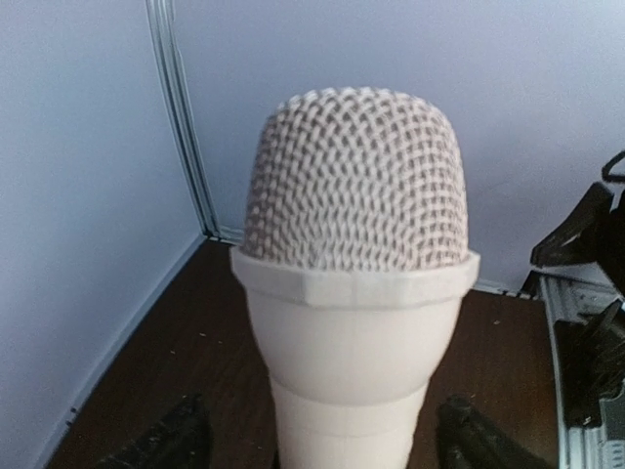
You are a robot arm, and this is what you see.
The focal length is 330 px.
Between the spot at (192,128) and the spot at (550,395), the one closer to the camera is the spot at (550,395).
The spot at (190,349) lies at roughly 48 cm from the camera.
Between the spot at (271,81) and the spot at (87,248), the one closer to the camera is the spot at (87,248).
The camera is separated from the spot at (249,338) by 50 cm.
The spot at (249,338) and the spot at (190,349) are 10 cm apart.
From the lens, the spot at (487,359) is about 44 cm away.
